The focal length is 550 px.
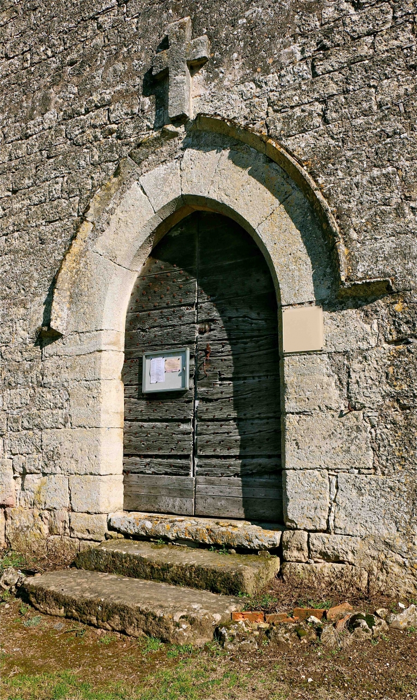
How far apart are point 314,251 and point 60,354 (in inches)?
90.9

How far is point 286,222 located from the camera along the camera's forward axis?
147 inches

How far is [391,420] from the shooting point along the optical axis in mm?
3244

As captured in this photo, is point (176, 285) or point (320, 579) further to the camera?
point (176, 285)

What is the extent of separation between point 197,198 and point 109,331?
128cm

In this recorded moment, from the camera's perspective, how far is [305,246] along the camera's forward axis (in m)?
3.64

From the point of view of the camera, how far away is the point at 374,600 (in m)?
3.08

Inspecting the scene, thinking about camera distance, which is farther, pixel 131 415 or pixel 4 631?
pixel 131 415

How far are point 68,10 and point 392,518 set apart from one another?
5.09m

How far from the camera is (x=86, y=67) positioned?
193 inches

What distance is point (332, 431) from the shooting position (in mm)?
3396

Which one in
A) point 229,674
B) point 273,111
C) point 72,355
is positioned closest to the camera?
point 229,674

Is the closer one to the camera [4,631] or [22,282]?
[4,631]

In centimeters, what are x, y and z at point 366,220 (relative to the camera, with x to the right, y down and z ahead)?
(98, -81, 342)

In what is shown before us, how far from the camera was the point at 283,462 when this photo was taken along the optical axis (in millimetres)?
3572

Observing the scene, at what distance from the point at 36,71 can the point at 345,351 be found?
4.05m

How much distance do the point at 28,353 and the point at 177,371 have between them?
1.46 meters

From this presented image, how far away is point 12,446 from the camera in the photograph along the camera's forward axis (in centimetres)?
482

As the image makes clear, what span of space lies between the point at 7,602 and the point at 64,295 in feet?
7.81

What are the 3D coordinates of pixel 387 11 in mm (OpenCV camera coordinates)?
(1154, -2179, 3535)

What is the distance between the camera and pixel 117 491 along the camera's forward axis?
438 cm

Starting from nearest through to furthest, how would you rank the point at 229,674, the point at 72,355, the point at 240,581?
the point at 229,674 < the point at 240,581 < the point at 72,355

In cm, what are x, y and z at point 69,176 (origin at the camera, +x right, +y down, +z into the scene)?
(-122, -153, 484)
